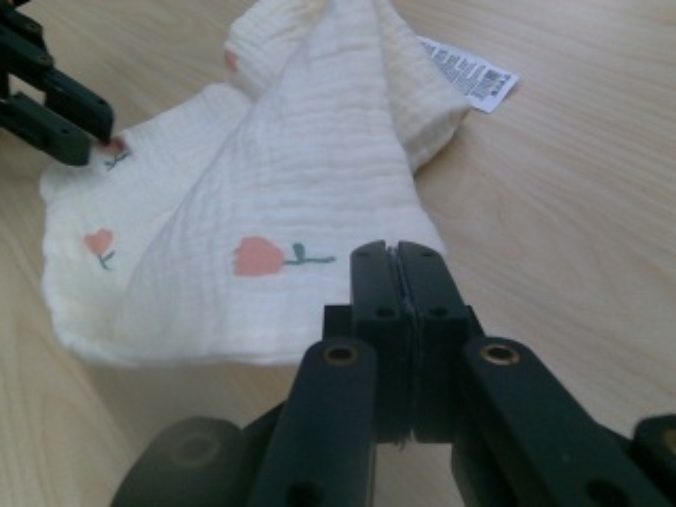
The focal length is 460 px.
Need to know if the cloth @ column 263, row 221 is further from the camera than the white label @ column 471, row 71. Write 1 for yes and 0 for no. 0
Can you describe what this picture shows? A crumpled white cloth with a pink tulip print lies on a light wood-look surface, with black robot grippers at the bottom and upper left.
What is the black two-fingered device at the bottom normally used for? Gripping and picking up objects
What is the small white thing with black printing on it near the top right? A fabric care label or tag
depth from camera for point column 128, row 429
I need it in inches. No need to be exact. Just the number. 6
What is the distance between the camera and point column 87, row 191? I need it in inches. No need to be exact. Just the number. 9
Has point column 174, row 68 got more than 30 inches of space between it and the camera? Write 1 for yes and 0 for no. 0
